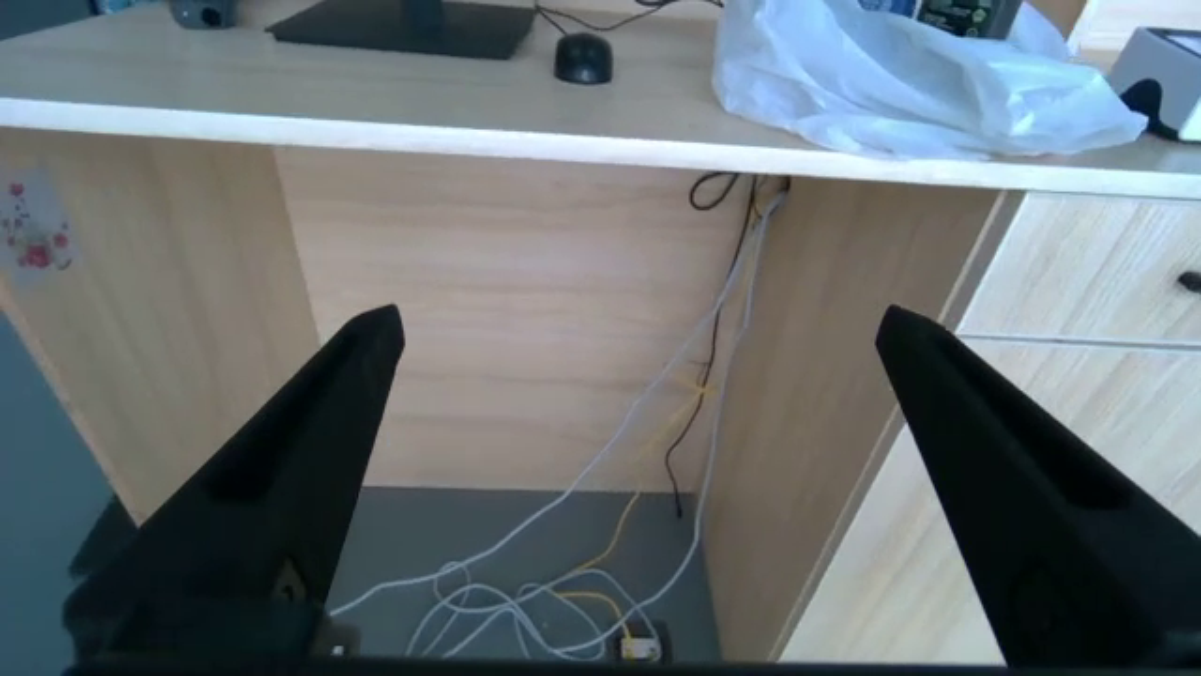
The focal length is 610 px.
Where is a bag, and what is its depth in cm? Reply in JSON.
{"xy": [922, 85], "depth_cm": 37.4}
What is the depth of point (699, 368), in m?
1.09
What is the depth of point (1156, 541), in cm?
7.2
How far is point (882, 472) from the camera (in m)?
0.60
